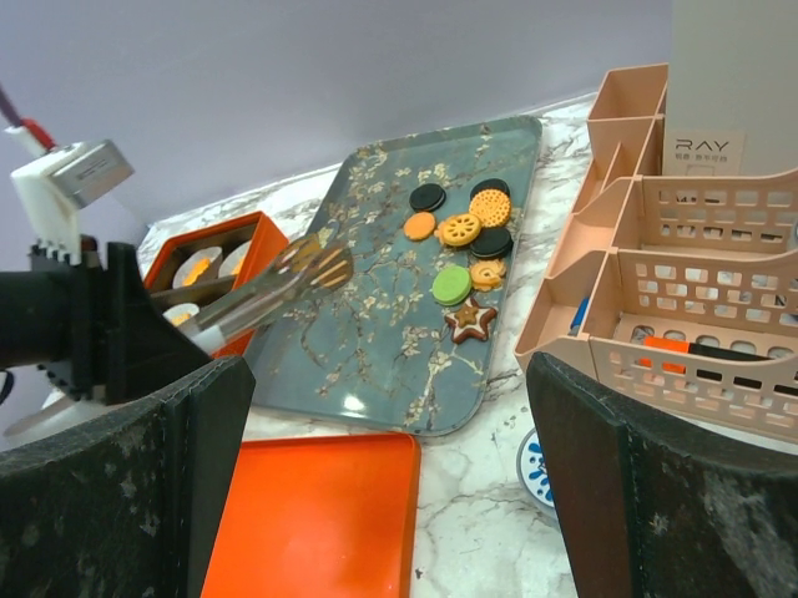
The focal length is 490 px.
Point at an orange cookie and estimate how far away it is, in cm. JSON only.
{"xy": [491, 206], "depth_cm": 55.0}
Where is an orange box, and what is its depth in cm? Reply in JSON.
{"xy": [253, 227], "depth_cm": 71.0}
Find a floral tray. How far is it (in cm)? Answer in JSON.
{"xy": [367, 355], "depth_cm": 52.1}
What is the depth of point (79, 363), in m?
0.282
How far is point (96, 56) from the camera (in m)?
0.705
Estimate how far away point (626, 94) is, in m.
0.512
